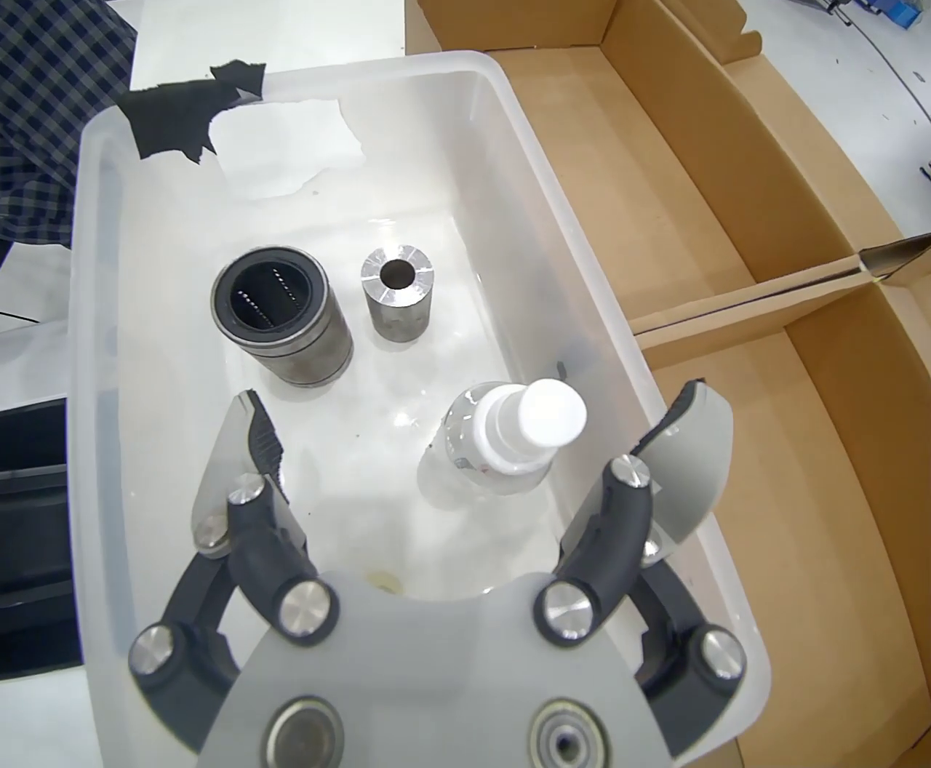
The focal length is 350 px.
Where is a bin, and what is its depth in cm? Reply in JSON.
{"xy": [94, 351], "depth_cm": 11.8}
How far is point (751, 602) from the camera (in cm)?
19.1
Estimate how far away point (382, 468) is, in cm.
20.0
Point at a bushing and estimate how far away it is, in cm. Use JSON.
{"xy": [398, 293], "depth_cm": 17.7}
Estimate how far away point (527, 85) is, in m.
0.303
